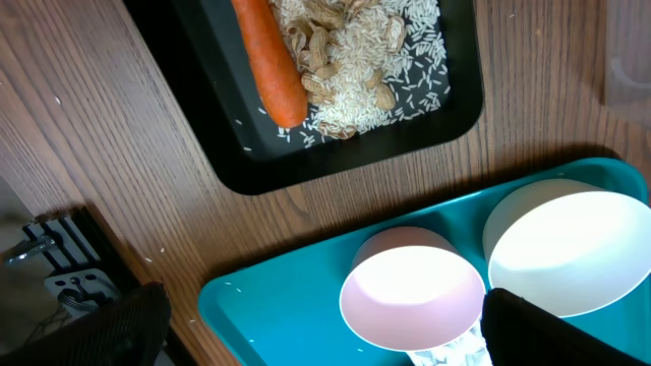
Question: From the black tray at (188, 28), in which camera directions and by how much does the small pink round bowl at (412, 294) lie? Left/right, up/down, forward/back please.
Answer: 0.18m right / 0.22m down / 0.10m forward

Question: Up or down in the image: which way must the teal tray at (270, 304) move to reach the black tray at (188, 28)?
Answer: Up

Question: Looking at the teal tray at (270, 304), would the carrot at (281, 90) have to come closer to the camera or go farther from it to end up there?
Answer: Farther

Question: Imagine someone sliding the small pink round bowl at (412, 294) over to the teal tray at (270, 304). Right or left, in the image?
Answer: Left

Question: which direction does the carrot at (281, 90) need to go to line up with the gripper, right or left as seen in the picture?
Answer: Right

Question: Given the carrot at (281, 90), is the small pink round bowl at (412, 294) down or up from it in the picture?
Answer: Down

